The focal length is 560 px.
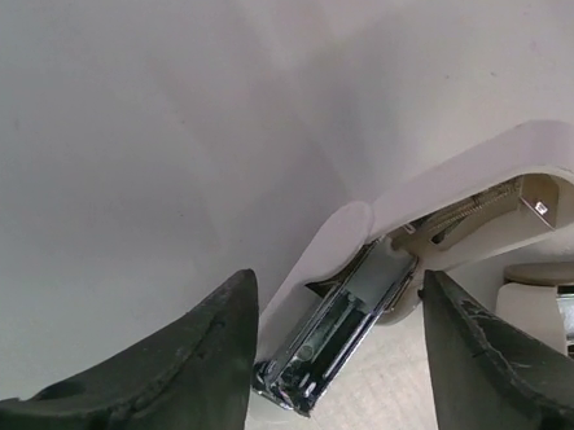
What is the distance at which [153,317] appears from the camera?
0.165 m

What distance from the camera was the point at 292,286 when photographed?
0.513 ft

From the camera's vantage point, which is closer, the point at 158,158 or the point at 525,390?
the point at 525,390

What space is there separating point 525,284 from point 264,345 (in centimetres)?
8.5

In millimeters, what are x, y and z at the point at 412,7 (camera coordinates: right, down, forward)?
(38, -63, 166)

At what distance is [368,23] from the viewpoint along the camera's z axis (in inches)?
6.49

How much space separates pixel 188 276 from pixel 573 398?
4.71 inches

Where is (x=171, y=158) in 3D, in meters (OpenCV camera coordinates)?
(-0.032, -0.016, 0.162)

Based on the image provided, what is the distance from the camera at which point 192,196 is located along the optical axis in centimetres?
16.4

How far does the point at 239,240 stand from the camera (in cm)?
16.6

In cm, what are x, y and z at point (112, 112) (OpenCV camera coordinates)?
(-4.7, -2.8, 15.9)

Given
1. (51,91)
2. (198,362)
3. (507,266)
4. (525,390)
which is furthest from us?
(507,266)

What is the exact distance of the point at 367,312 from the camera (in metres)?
0.146

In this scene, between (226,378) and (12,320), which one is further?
(12,320)

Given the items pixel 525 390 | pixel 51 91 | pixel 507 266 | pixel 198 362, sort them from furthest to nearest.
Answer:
pixel 507 266 → pixel 51 91 → pixel 198 362 → pixel 525 390

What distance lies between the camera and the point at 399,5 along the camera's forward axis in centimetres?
16.5

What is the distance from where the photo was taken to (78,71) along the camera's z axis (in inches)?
6.19

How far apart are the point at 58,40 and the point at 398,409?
147 mm

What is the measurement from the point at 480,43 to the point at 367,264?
3.20 inches

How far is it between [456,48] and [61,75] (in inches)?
4.49

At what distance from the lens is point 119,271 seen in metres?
0.163

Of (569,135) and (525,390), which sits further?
(569,135)

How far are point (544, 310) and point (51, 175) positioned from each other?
14.8 centimetres
